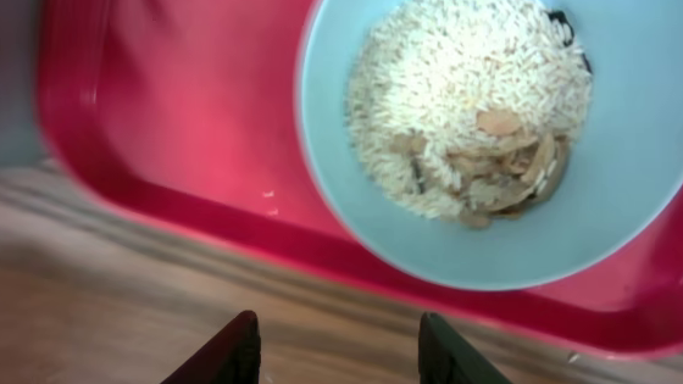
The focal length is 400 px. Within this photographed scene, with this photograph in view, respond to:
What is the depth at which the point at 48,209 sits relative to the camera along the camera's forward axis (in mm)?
191

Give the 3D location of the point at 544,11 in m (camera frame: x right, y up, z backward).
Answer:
(0.078, 0.069, -0.150)

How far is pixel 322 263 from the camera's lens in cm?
17.2

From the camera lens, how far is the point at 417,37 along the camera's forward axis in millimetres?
155

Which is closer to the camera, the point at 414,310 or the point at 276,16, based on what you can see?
the point at 276,16

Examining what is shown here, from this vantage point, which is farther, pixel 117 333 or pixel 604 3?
pixel 117 333

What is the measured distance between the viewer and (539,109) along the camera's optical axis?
15.4 centimetres

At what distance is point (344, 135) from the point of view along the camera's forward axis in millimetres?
161

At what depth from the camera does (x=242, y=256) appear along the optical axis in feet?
0.617

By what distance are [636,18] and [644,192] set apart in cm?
5.8

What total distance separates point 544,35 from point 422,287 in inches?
4.41

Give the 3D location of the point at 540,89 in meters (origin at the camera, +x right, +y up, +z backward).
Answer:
(0.078, 0.040, -0.153)

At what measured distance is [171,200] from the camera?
7.08 inches

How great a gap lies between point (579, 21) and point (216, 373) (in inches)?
6.49

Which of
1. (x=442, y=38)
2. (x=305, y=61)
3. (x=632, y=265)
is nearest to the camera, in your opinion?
(x=305, y=61)

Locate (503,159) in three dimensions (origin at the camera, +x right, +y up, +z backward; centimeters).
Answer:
(6.4, 1.3, -15.7)

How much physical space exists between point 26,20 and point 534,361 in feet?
0.852

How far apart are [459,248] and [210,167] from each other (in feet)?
0.372

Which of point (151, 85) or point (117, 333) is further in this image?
point (117, 333)

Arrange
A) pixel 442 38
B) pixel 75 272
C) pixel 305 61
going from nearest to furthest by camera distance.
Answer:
1. pixel 305 61
2. pixel 442 38
3. pixel 75 272

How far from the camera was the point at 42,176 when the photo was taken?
188 millimetres

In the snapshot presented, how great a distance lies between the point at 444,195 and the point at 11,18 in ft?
0.577

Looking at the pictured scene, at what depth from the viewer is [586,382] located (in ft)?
0.620
